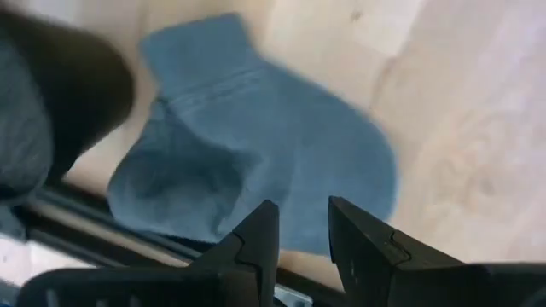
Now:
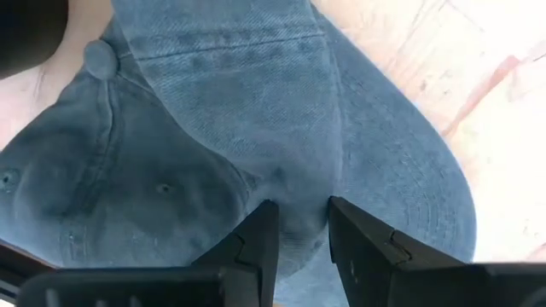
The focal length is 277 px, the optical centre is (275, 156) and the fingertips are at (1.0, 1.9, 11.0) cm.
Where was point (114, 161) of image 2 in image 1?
[172, 167]
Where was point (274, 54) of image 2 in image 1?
[239, 87]
